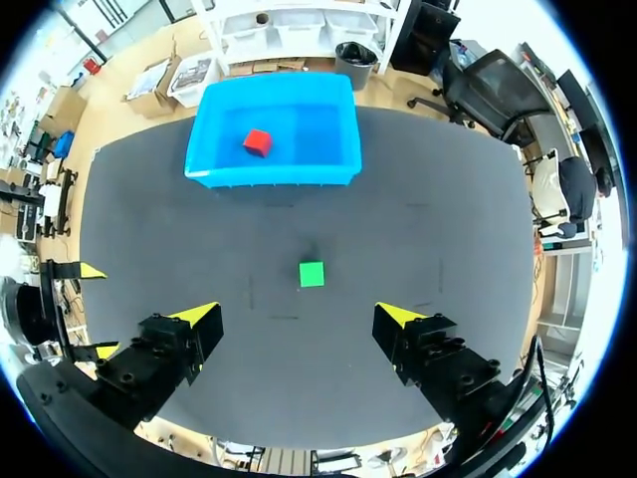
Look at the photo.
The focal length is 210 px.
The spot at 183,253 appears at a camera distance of 289 millimetres.
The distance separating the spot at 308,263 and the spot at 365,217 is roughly 107 millimetres.
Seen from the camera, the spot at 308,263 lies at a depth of 261 millimetres.
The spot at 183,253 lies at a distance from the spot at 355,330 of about 285 millimetres.
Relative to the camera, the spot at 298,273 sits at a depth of 286 millimetres.
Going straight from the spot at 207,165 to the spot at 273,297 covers 218 millimetres.
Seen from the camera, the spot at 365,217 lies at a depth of 293 millimetres.
